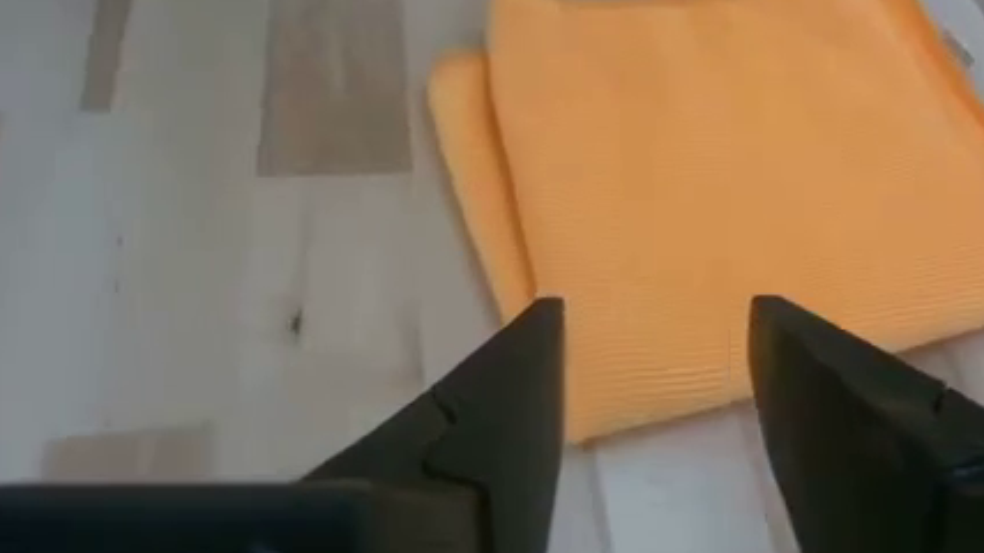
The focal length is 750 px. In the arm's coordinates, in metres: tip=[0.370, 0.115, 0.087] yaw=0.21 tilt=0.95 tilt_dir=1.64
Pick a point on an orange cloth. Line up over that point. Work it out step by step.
Orange cloth: at (724, 141)
Going straight down, the gripper lands at: (545, 479)
Gap right in the picture: about 0.055 m
Gap up in the picture: about 0.110 m
Picture right, in the arm's axes = (cos(yaw), sin(yaw)) = (cos(0.21), sin(0.21)) = (0.978, 0.208)
Picture up, in the arm's axes = (-sin(yaw), cos(yaw)) = (-0.208, 0.978)
Move = gap right * picture right + gap up * picture up = 0.055 * (0.978, 0.208) + 0.110 * (-0.208, 0.978) = (0.031, 0.119) m
Goal = tip + move = (0.370, 0.115) + (0.031, 0.119) = (0.401, 0.234) m
Distance to move = sqrt(0.031^2 + 0.119^2) = 0.123 m
Lined up before the move (within 0.02 m)? 0.123 >= 0.02, so no
